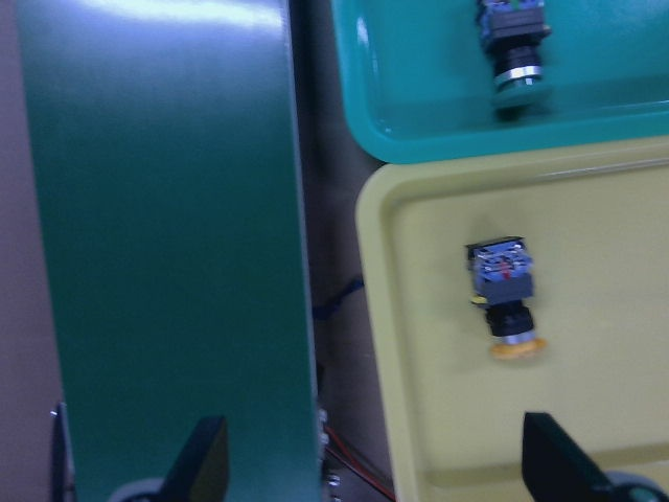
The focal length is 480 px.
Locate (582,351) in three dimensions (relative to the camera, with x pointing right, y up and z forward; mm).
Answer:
(172, -74, 343)

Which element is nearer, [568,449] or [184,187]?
[568,449]

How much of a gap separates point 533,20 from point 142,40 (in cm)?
22.7

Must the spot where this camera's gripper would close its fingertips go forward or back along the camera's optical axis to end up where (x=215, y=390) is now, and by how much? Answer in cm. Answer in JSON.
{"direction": "forward", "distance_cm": 12.0}

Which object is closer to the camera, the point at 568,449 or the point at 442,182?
the point at 568,449

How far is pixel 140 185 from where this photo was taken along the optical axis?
10.59 inches

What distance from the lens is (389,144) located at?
302 mm

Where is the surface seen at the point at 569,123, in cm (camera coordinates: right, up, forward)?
(14.0, 7.6, 29.7)

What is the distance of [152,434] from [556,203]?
299 millimetres

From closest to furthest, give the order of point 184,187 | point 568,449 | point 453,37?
1. point 568,449
2. point 184,187
3. point 453,37

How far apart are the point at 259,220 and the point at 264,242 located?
13mm

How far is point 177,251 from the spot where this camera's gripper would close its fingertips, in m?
0.163

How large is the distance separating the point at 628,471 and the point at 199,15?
41.4 cm

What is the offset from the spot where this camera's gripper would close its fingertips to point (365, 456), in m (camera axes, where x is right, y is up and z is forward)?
(0.007, -0.093, 0.195)

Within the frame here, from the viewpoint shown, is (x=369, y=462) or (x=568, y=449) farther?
(x=369, y=462)

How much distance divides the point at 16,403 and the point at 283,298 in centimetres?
24.3

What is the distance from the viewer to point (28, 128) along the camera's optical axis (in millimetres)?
266

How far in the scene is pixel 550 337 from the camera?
34.3 centimetres

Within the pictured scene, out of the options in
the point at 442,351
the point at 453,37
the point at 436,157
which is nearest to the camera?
the point at 436,157

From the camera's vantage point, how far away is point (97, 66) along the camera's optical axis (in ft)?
0.862

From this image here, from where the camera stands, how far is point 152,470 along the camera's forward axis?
0.286 metres

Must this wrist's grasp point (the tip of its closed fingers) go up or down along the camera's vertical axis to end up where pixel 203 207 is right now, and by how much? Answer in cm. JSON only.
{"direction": "up", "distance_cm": 8.2}

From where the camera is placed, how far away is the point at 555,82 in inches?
12.73

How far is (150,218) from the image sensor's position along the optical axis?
27.1 centimetres

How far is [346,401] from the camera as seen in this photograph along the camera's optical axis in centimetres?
35.1

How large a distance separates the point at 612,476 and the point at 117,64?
1.378 feet

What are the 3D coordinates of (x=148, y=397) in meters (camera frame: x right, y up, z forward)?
(-0.112, -0.088, 0.281)
